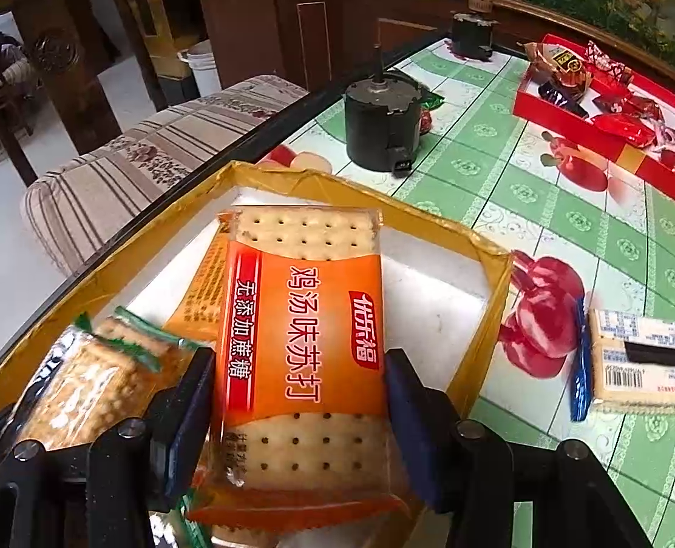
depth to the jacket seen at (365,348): Jacket not found.
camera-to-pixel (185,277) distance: 212 mm.
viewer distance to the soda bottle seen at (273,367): Not in this picture.
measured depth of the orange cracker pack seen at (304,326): 117 mm.
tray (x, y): (492,277)
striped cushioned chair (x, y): (134,180)
